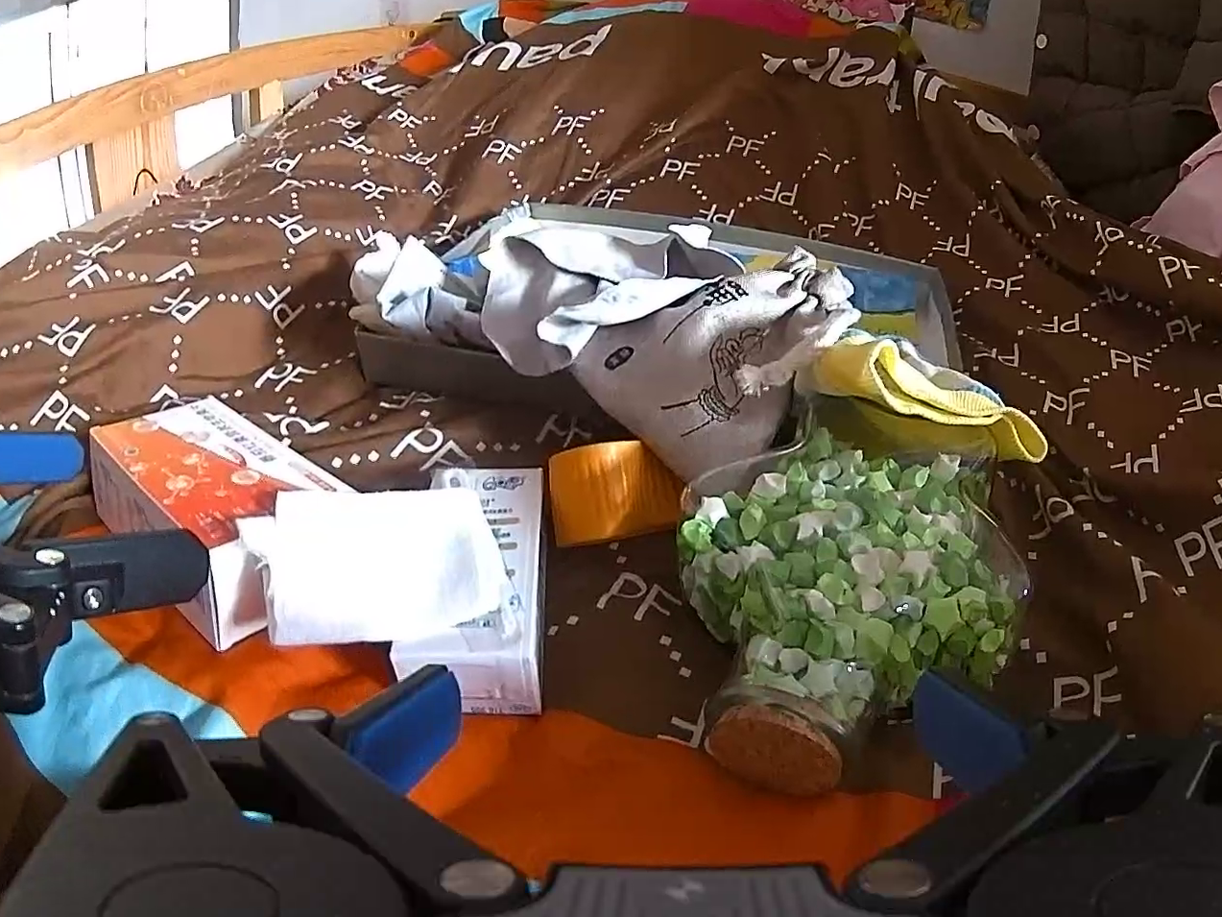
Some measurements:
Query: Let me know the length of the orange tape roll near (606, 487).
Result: 58 millimeters
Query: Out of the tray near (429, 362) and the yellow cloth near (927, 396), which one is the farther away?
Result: The tray
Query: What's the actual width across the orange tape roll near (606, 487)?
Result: 41 millimeters
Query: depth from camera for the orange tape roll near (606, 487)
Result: 296 millimeters
